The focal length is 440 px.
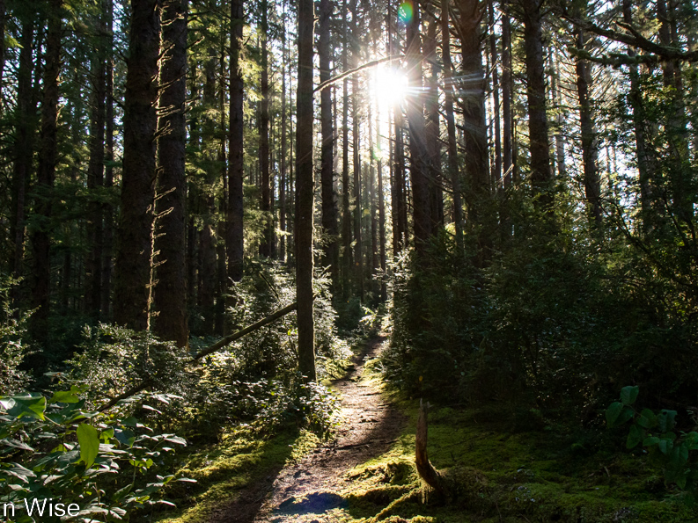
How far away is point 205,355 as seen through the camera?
240 inches

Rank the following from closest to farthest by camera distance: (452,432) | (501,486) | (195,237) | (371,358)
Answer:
(501,486)
(452,432)
(371,358)
(195,237)

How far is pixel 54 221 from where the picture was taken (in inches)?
545

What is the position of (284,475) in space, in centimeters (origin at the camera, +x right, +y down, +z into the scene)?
(-67, 222, 460)

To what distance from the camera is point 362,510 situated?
3.53m

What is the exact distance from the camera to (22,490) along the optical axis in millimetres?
1946

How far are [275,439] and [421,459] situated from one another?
2.82 m

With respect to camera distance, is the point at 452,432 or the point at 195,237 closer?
the point at 452,432

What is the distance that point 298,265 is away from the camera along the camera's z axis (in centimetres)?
682

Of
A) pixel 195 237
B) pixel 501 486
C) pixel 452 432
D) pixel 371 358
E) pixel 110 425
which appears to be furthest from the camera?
pixel 195 237

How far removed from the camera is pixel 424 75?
1738 centimetres

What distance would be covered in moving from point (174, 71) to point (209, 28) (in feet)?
16.9

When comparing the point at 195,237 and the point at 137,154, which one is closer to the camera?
the point at 137,154

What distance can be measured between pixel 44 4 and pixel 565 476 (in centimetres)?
1662

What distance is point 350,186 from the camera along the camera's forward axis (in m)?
36.5

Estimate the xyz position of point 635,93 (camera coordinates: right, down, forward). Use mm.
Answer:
(2770, -1627, 4257)

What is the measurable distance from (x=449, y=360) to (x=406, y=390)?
4.11ft

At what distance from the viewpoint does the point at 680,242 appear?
12.5 feet

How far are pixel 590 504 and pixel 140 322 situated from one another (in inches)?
246

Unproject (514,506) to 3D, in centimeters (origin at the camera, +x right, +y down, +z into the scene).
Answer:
(110, 163, 293)

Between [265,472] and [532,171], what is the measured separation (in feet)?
24.3

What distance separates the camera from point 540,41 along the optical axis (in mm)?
9543
